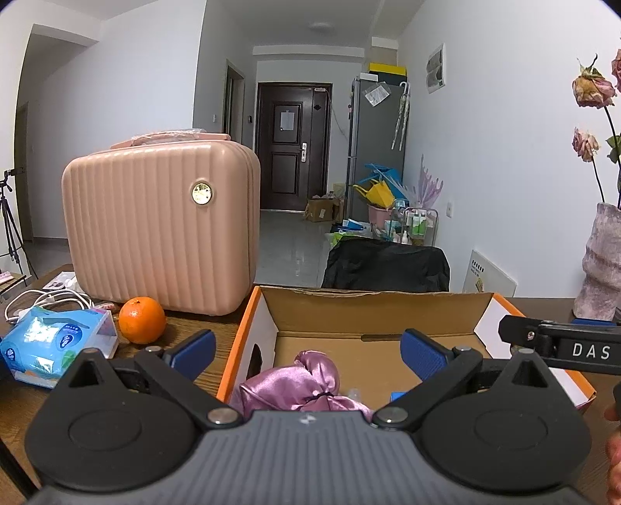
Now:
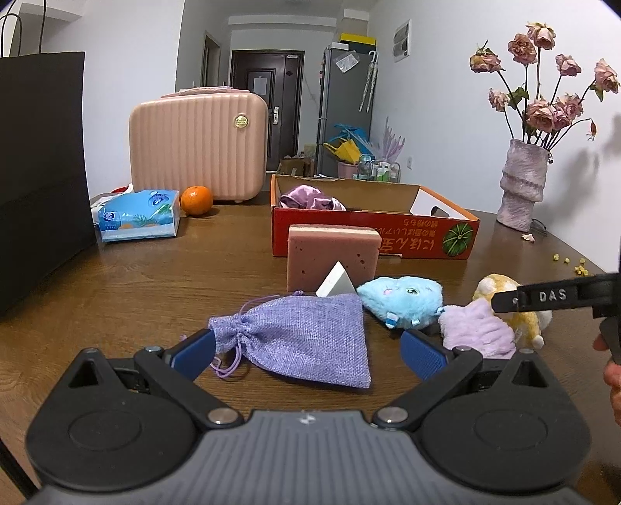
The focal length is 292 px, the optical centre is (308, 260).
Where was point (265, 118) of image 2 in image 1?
[244, 184]
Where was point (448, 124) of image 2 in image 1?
[496, 166]
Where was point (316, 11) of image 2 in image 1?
[343, 41]
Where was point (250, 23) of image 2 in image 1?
[276, 54]
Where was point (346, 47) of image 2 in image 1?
[376, 78]
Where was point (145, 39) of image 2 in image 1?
[161, 67]
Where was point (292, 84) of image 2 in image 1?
[320, 119]
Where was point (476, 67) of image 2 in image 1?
[585, 98]
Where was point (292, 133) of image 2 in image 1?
[320, 171]
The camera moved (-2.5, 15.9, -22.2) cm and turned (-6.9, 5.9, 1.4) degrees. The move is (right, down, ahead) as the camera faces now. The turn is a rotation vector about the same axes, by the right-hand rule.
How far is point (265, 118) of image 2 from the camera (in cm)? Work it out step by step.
Match in image 1: (244, 184)
Lens distortion: too large to triangulate
Depth by eye ≈ 53.0 cm
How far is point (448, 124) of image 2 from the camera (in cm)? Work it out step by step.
Match in image 1: (496, 166)
Lens distortion: too large to triangulate
Depth by eye ≈ 133.4 cm
